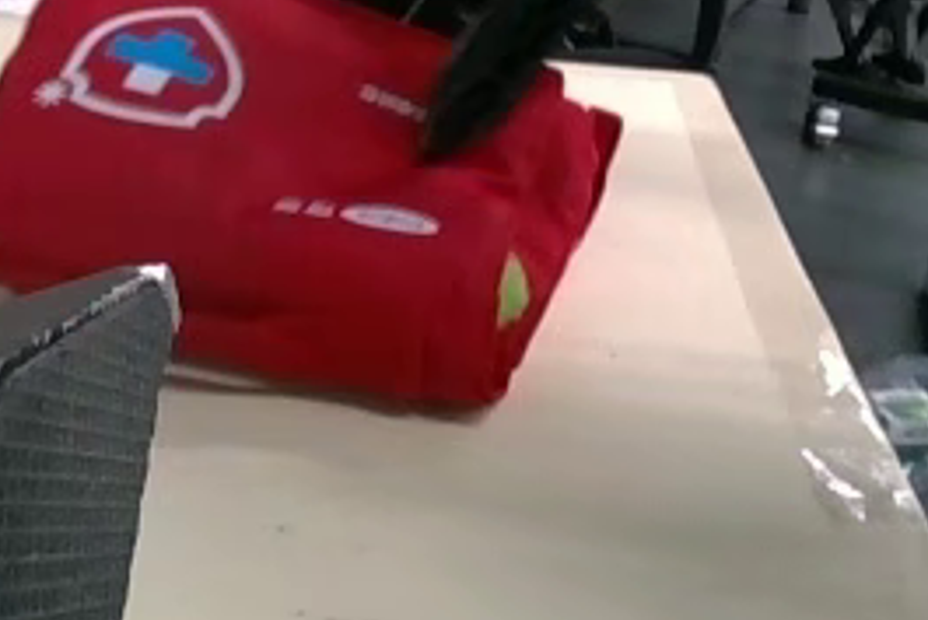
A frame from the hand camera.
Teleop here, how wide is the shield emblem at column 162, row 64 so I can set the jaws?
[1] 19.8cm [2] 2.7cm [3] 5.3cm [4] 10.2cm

3

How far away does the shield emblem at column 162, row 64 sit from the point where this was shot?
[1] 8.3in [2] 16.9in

2

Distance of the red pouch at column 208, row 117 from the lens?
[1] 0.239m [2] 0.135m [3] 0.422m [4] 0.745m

3

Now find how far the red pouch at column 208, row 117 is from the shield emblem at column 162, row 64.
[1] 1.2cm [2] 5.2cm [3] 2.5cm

3

